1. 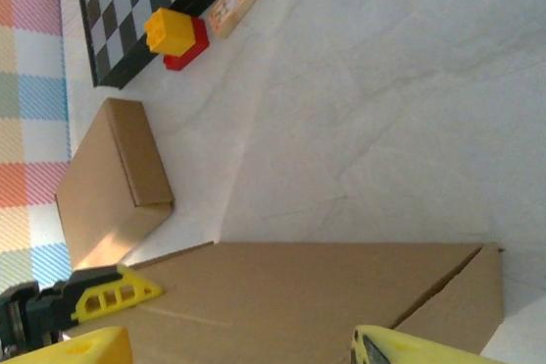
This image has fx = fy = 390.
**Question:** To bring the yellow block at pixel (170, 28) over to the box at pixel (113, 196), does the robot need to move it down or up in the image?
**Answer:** down

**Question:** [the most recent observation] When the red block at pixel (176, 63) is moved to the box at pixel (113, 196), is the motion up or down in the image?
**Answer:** down

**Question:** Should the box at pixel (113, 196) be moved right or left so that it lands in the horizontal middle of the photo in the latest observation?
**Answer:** right

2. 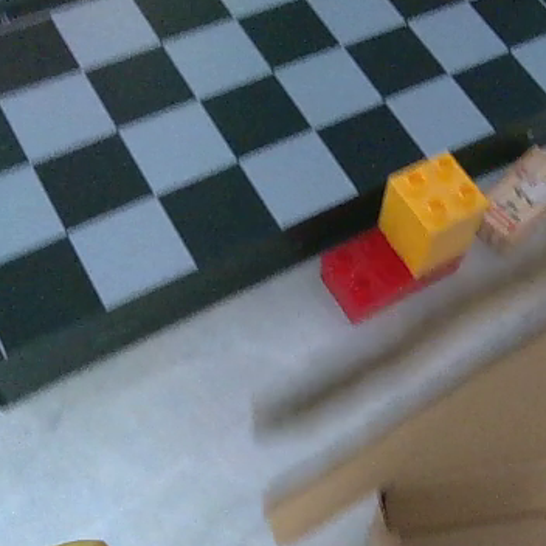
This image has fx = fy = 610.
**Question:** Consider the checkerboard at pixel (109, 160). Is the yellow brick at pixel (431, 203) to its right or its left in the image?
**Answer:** right

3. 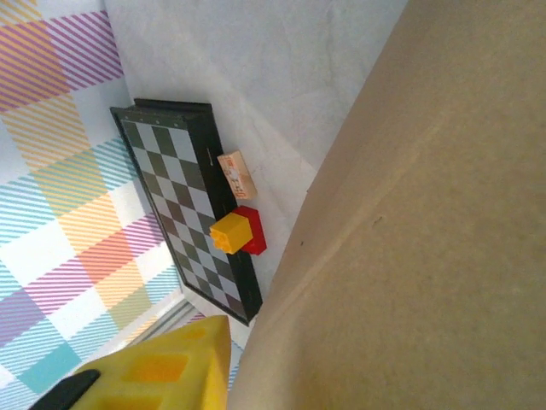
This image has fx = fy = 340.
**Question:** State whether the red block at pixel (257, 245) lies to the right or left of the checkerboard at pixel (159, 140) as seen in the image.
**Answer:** right

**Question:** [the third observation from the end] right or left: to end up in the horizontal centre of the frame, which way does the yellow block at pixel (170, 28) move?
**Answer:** right

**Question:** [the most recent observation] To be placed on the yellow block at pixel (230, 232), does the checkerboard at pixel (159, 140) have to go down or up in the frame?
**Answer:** down

